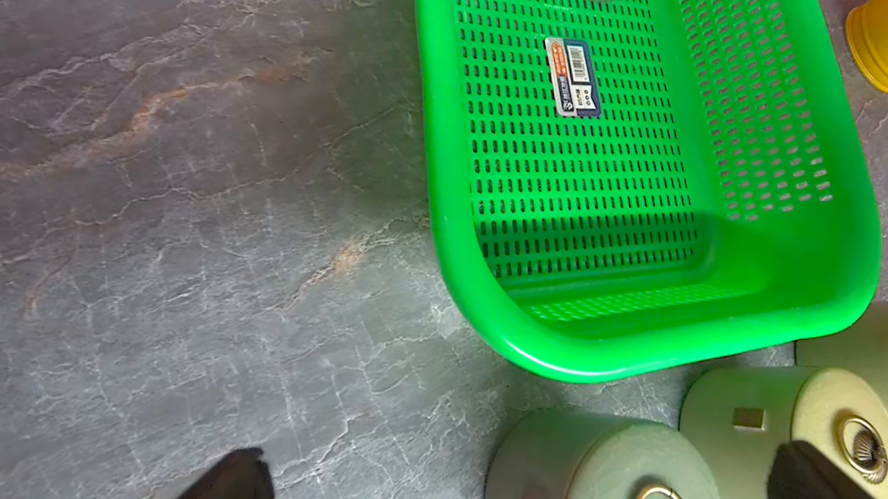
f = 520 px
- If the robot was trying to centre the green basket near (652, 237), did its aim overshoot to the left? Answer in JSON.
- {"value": "yes"}
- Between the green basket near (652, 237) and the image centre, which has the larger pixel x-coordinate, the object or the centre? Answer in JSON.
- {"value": "the object"}
